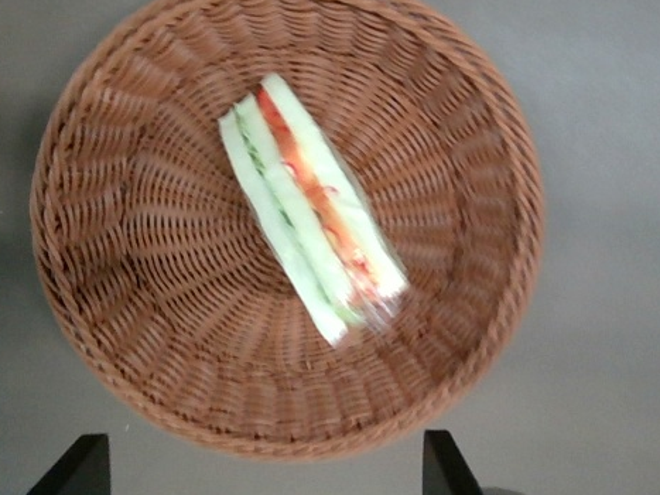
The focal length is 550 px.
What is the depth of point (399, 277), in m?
0.25
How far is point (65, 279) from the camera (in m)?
0.31
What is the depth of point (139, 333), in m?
0.35
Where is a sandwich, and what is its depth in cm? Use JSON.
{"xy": [310, 208], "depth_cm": 27.2}
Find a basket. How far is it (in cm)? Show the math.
Position in the image: (113, 301)
Edge pixels: (30, 213), (543, 213)
Apparent size = 543 − 30 = 513 px
Real size ≈ 28.9 cm
Depth = focal length × real size / apparent size = 550 × 28.9 / 513 = 31.0 cm
